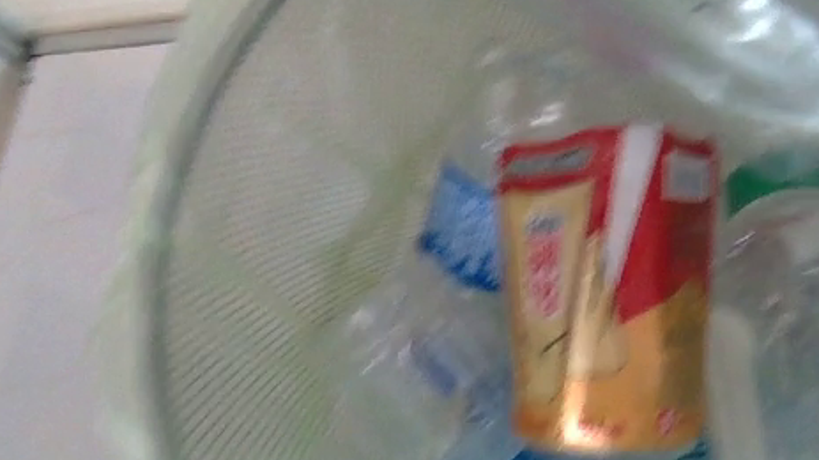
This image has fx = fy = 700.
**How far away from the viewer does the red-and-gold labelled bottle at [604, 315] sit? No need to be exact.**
roughly 0.19 m

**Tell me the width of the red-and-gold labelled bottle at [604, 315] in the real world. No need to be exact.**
roughly 0.06 m

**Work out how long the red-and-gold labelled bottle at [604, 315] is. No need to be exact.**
roughly 0.09 m

